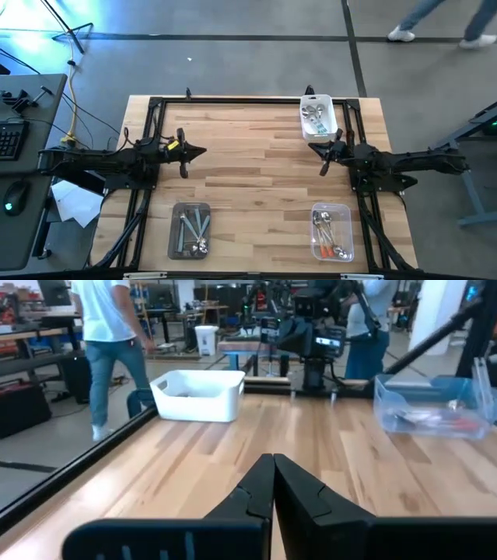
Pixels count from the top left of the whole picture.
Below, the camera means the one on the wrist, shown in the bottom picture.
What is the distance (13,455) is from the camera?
7.136 feet

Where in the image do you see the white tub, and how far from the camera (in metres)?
(194, 405), 0.549 metres

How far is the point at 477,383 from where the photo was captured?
510 millimetres

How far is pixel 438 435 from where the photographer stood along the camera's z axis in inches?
18.86

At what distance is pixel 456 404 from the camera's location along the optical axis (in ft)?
1.812

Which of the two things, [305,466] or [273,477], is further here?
[305,466]

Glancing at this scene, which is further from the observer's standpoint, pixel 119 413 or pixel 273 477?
pixel 119 413

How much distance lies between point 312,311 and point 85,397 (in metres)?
3.618

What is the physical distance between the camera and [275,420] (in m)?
0.561

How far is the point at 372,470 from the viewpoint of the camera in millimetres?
387

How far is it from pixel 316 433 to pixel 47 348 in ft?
14.019

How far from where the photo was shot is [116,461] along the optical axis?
1.407ft

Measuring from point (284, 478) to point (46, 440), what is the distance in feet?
9.802

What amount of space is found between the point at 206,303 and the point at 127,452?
515.9 cm

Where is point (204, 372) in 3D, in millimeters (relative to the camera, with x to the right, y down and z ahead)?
(-110, -122, 653)

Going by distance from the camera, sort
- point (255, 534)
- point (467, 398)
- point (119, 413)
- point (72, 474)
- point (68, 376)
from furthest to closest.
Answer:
point (68, 376) > point (119, 413) > point (467, 398) > point (72, 474) > point (255, 534)

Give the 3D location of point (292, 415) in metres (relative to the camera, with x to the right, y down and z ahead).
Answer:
(0.099, -0.010, 0.586)

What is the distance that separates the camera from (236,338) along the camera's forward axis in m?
1.871
